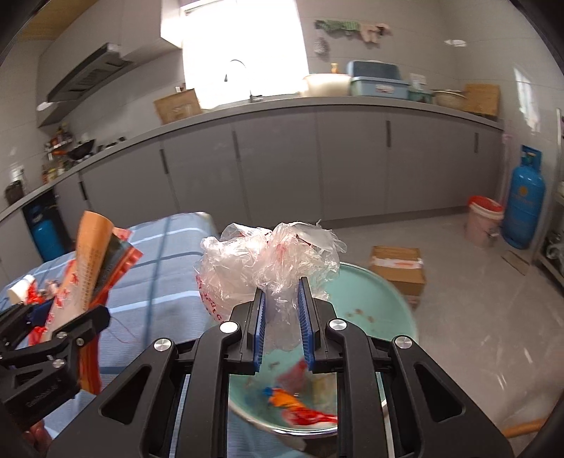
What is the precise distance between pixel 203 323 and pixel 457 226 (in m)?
1.60

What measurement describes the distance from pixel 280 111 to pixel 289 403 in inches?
43.89

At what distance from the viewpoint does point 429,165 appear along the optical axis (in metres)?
1.07

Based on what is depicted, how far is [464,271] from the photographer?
794 mm

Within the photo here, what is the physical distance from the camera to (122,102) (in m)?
1.29

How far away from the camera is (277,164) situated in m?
1.10

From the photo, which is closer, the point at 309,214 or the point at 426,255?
the point at 426,255

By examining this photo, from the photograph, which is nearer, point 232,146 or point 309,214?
point 232,146

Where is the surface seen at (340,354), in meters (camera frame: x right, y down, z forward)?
(0.022, 0.043, 0.066)

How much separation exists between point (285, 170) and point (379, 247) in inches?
24.35

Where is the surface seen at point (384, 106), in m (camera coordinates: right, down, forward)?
(0.565, -0.671, 0.931)

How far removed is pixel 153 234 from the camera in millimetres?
421

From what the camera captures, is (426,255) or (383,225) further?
(383,225)

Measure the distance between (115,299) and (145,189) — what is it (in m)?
1.12

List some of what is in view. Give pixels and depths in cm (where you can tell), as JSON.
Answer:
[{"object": "crumpled clear plastic bag", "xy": [268, 260]}, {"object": "green basin", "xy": [373, 303], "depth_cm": 25.3}]

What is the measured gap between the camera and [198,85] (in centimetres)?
131.3

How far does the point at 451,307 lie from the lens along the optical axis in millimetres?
659

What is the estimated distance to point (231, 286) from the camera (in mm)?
120
